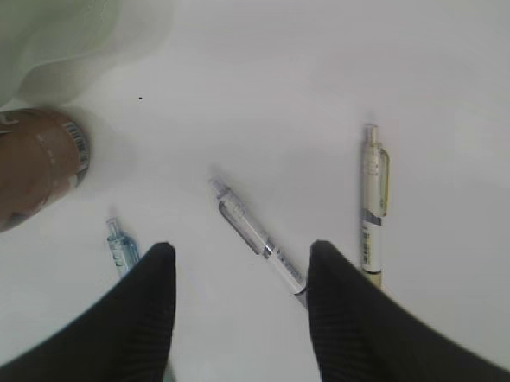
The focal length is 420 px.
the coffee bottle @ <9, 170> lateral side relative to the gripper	left
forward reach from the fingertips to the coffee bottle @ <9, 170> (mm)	74
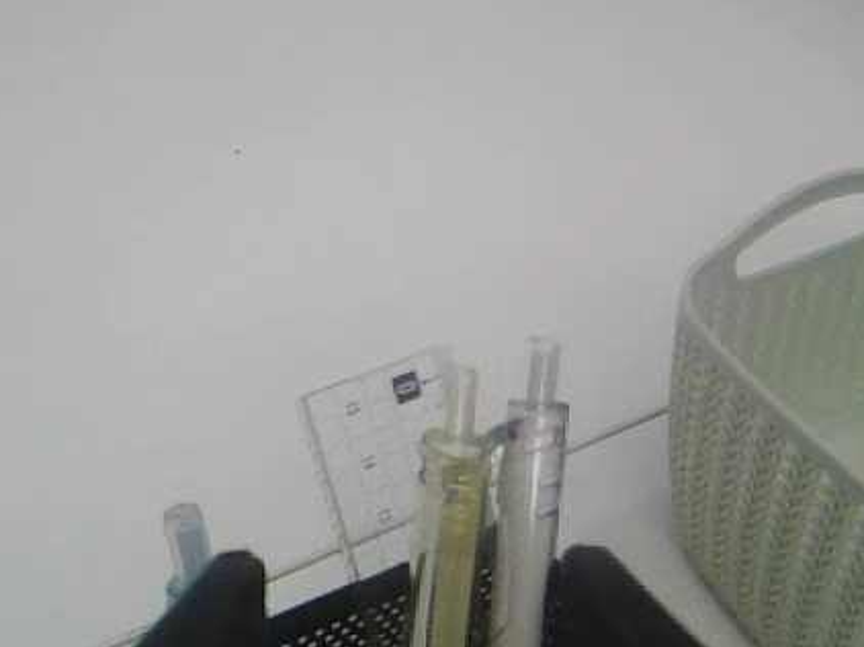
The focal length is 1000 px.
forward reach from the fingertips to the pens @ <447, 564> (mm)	36
